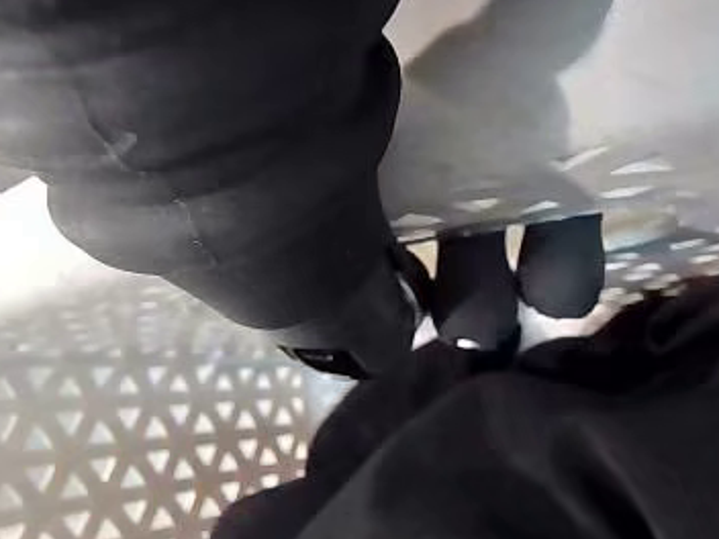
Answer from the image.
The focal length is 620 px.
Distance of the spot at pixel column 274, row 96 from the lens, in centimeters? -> roughly 5.6 cm
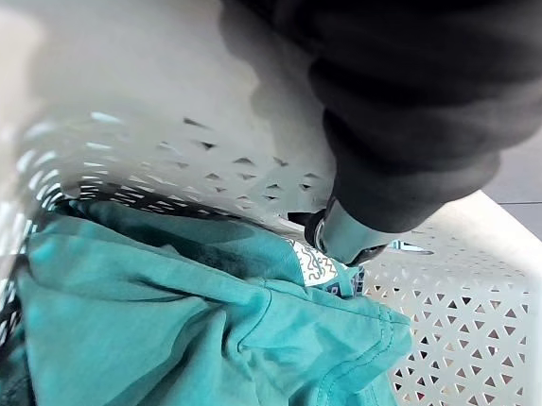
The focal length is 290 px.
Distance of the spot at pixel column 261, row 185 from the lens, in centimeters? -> roughly 11.8 cm
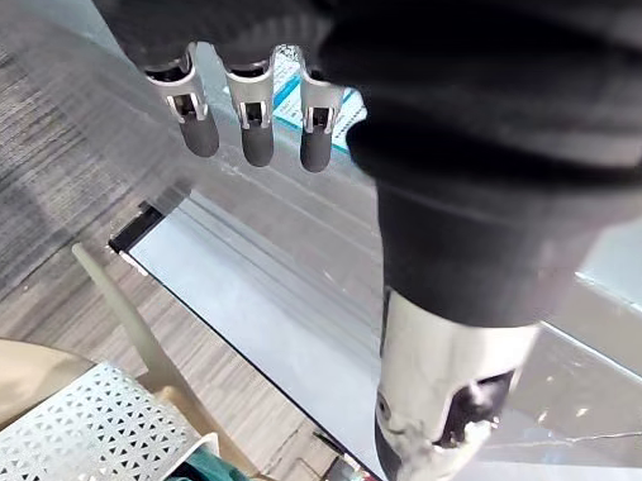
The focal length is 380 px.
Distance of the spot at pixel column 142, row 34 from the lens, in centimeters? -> roughly 7.1 cm
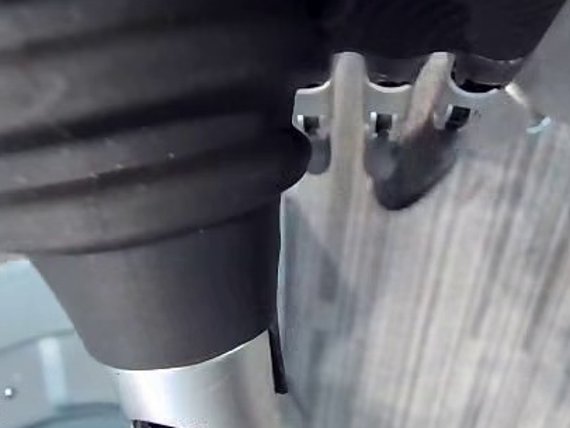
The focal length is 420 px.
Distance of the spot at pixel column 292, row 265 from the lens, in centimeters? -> roughly 61.2 cm
